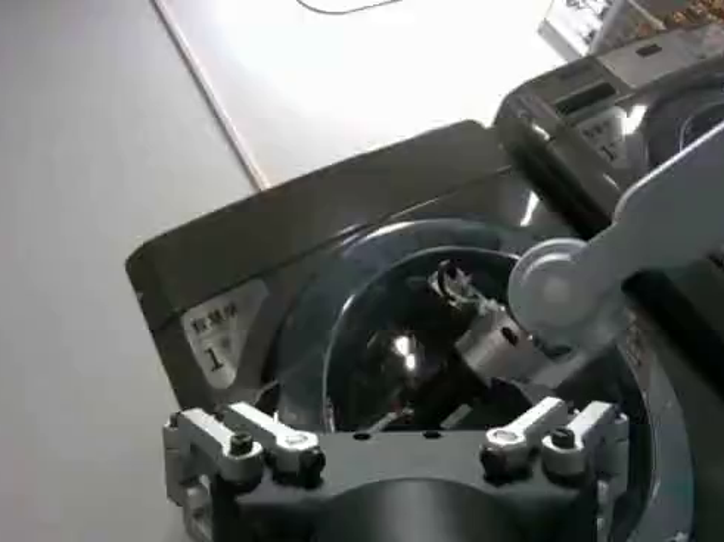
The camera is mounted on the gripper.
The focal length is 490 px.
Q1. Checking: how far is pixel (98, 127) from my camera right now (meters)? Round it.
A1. 1.9 m

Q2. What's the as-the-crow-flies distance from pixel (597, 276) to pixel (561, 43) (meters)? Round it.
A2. 2.4 m

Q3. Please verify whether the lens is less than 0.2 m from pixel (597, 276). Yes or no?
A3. no

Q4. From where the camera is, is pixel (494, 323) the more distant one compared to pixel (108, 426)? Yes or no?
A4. no

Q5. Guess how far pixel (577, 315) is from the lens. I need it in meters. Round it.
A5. 0.4 m

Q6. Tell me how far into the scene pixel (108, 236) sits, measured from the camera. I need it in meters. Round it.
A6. 1.6 m

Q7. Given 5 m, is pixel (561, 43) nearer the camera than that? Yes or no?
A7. yes

